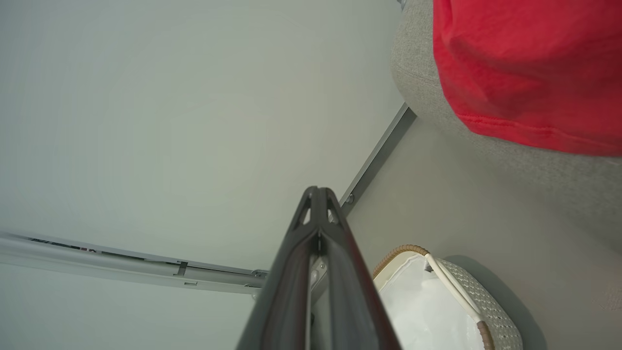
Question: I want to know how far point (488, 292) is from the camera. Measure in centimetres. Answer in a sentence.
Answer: In camera coordinates, point (488, 292) has a depth of 41.0 cm.

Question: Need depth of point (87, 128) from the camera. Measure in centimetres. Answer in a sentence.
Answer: Seen from the camera, point (87, 128) lies at a depth of 53.1 cm.

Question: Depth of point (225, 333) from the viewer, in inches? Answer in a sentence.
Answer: From the lens, point (225, 333) is about 25.8 in away.

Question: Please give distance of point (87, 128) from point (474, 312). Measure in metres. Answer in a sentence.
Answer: Point (87, 128) and point (474, 312) sit about 0.809 m from each other.

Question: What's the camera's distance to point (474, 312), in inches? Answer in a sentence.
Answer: The camera sees point (474, 312) at a depth of 11.3 in.

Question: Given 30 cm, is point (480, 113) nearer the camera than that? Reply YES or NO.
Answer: YES.

